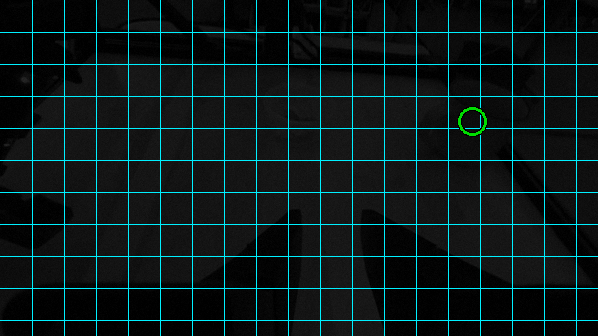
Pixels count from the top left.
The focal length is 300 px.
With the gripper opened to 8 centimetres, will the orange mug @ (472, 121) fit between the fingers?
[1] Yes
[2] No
2
